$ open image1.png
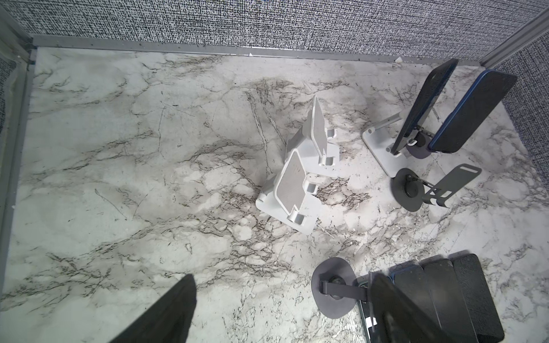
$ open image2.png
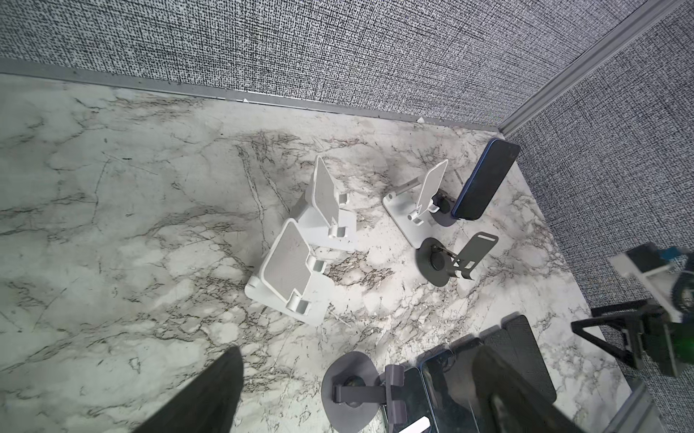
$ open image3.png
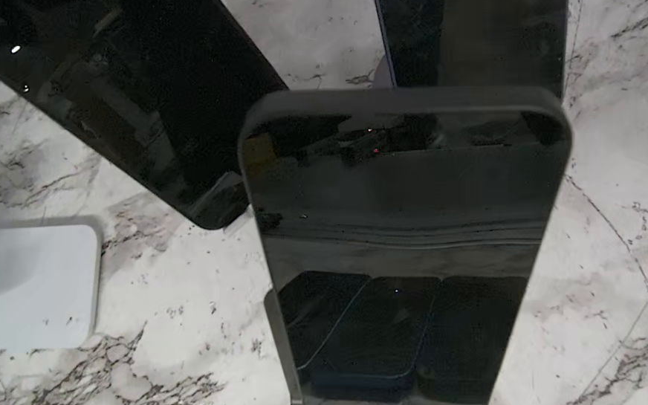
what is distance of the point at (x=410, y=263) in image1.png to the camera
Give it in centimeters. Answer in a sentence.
The distance between the camera and the point at (x=410, y=263) in image1.png comes out to 37.0 centimetres.
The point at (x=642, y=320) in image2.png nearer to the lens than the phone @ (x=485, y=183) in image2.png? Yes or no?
Yes
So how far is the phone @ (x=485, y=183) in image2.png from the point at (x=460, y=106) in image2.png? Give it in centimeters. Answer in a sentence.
The real-world distance between the phone @ (x=485, y=183) in image2.png and the point at (x=460, y=106) in image2.png is approximately 33.2 centimetres.
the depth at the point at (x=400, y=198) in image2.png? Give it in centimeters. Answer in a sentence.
The distance from the camera to the point at (x=400, y=198) in image2.png is 47.3 centimetres.
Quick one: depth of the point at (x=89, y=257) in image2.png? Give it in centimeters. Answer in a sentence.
The depth at the point at (x=89, y=257) in image2.png is 26.2 centimetres.
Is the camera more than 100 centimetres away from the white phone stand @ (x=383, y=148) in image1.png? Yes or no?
No
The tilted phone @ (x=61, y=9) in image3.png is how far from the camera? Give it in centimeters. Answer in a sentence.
The image puts the tilted phone @ (x=61, y=9) in image3.png at a depth of 17.1 centimetres.
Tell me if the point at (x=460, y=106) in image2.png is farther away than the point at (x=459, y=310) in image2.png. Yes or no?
Yes
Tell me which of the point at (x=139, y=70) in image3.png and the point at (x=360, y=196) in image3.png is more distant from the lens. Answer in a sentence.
Of the point at (x=139, y=70) in image3.png and the point at (x=360, y=196) in image3.png, the more remote from the camera is the point at (x=139, y=70) in image3.png.
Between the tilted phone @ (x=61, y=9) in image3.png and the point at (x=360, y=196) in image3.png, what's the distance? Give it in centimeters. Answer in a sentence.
The direct distance between the tilted phone @ (x=61, y=9) in image3.png and the point at (x=360, y=196) in image3.png works out to 12.4 centimetres.
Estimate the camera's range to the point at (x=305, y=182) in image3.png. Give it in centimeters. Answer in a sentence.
The point at (x=305, y=182) in image3.png has a depth from the camera of 11.2 centimetres.
